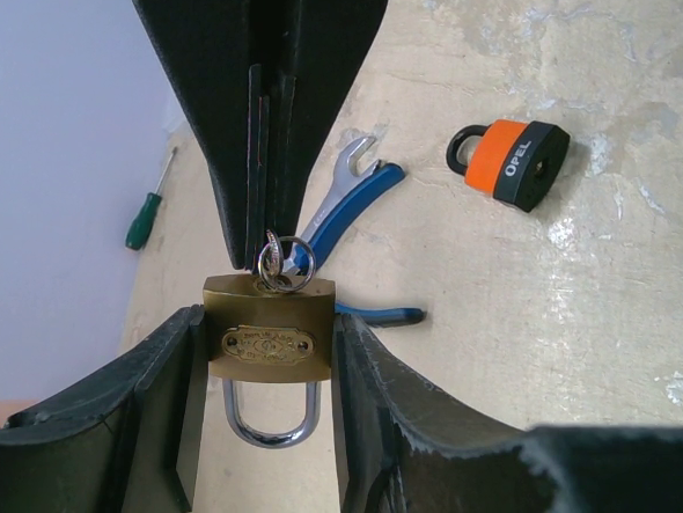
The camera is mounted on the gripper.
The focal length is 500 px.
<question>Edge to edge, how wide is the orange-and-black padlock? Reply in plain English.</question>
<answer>That'd be about 1.6 inches.</answer>
